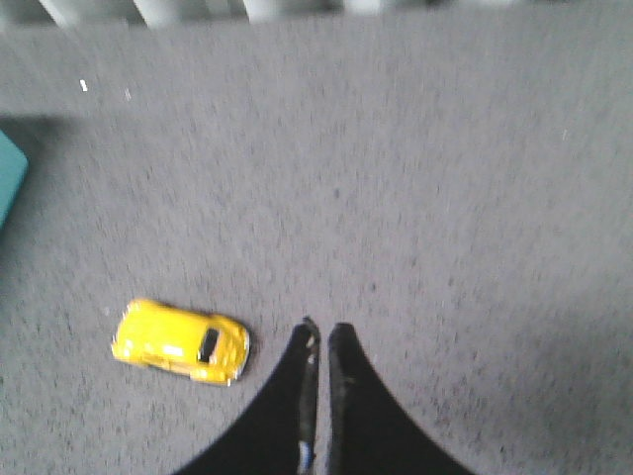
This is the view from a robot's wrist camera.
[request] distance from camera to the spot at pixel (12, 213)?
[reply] about 479 mm
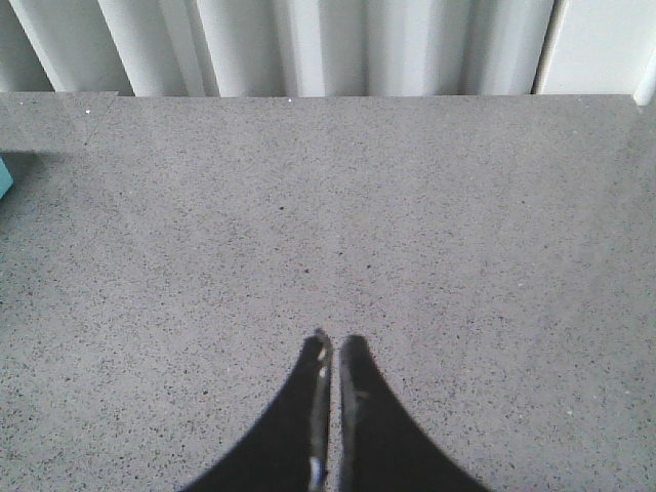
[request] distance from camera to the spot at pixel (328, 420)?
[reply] about 91 mm
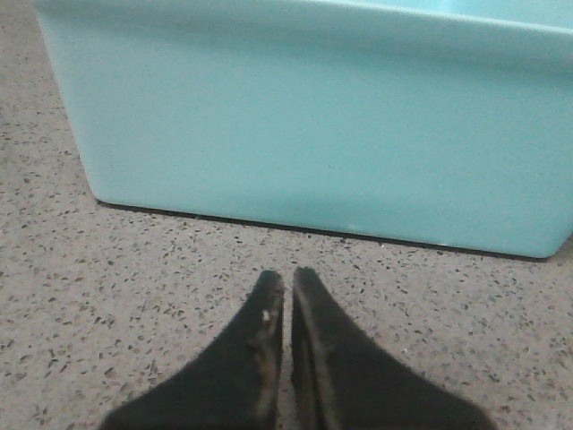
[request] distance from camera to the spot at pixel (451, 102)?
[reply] about 156 mm
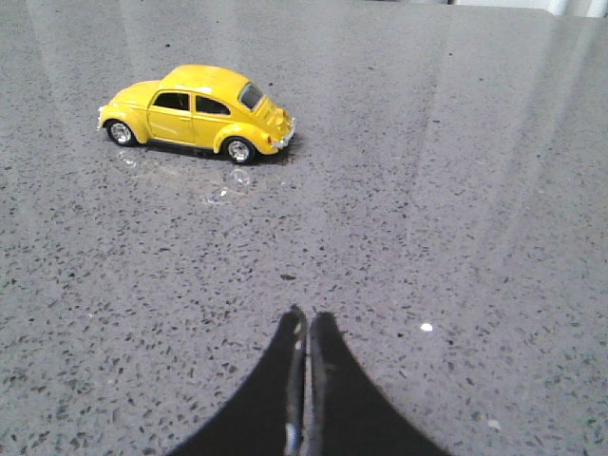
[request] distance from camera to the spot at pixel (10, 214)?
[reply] about 216 mm
